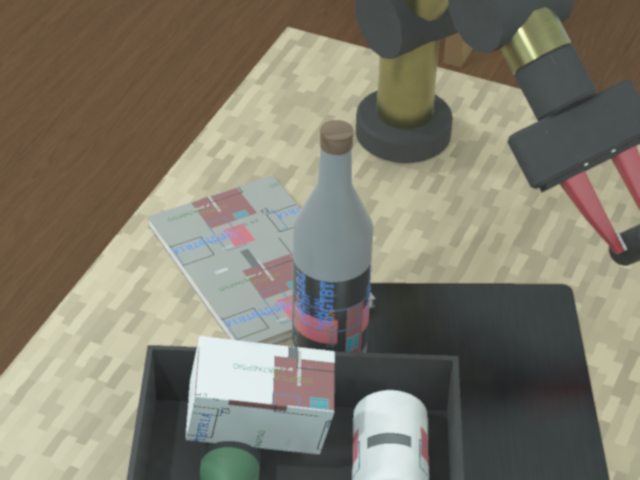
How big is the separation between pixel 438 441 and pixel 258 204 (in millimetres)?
387

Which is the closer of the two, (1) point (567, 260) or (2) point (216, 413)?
(2) point (216, 413)

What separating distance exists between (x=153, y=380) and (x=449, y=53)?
6.916 ft

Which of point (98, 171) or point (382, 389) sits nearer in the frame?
point (382, 389)

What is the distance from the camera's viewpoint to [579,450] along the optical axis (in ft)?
5.10

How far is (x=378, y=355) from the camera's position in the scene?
1.54 m

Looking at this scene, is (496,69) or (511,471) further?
(496,69)

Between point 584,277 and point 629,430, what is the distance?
0.22 m

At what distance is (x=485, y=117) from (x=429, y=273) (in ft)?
0.97

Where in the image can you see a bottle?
(332, 254)

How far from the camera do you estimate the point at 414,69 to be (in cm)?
181.9

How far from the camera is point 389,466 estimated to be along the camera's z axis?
4.720ft

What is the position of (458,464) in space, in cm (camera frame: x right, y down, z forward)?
(12.5, 20.2, 144.0)

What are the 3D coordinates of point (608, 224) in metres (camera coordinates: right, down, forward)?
(0.290, -0.016, 1.607)

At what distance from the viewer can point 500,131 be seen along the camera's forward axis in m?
1.93

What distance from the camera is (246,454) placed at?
1.47 metres

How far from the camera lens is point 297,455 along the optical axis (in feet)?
5.04

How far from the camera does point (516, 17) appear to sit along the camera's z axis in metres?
1.59
